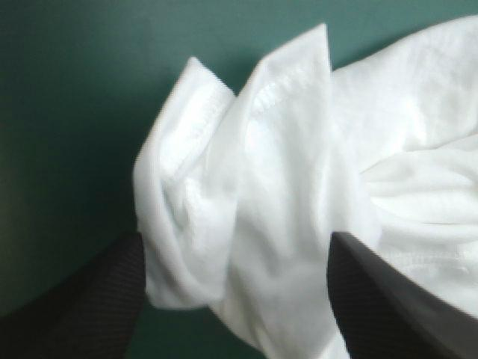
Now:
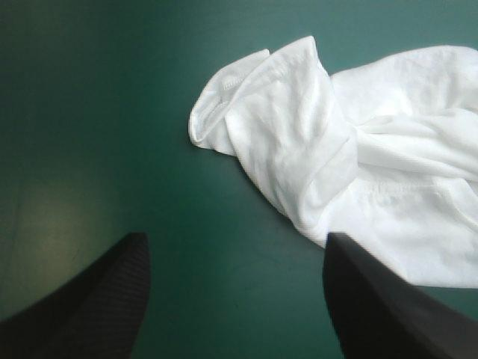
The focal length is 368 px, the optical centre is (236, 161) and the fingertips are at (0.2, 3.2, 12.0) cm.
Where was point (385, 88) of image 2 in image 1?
[393, 102]
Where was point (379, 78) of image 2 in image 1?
[385, 88]
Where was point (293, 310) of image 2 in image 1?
out of view
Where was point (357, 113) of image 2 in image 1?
[354, 156]
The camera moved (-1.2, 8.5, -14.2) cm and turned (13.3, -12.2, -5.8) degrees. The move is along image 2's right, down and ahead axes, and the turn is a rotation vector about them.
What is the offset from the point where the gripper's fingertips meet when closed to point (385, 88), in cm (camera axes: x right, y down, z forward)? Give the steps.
In image 1: (393, 102)
Lens distortion: small
Corrected for the turn = (393, 102) rotated by (-13.3, 12.2, 5.8) degrees = (497, 209)
Parallax in y = 209 − 88 = 121 px
Pixels from centre = 209 − 161 = 48 px
Depth = (focal length × move down − pixels from centre × move ahead) ÷ parallax = (368 × 8.5 − 48 × (-14.2)) ÷ 121 = (3128 − (-681.6)) ÷ 121 = 3809.6 ÷ 121 = 31.5 cm
Right of the camera ≈ 12.7 cm
Down from the camera ≈ -6.1 cm
From the fingertips = (right, down, depth) − fingertips = (12.7, -6.1, 31.5) − (0.2, 3.2, 12.0) = (12.5, -9.3, 19.5) cm
If I closed now, would that point be between the fingertips? no
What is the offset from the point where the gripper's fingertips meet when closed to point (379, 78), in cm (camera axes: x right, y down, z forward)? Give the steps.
In image 1: (385, 88)
Lens distortion: small
Corrected for the turn = (385, 88) rotated by (-13.3, 12.2, 5.8) degrees = (486, 192)
Parallax in y = 192 − 78 = 114 px
Pixels from centre = 192 − 161 = 31 px
Depth = (focal length × move down − pixels from centre × move ahead) ÷ parallax = (368 × 8.5 − 31 × (-14.2)) ÷ 114 = (3128 − (-440.2)) ÷ 114 = 3568.2 ÷ 114 = 31.3 cm
Right of the camera ≈ 12.0 cm
Down from the camera ≈ -6.9 cm
From the fingertips = (right, down, depth) − fingertips = (12.0, -6.9, 31.3) − (0.2, 3.2, 12.0) = (11.8, -10.1, 19.3) cm
If I closed now, would that point be between the fingertips? no
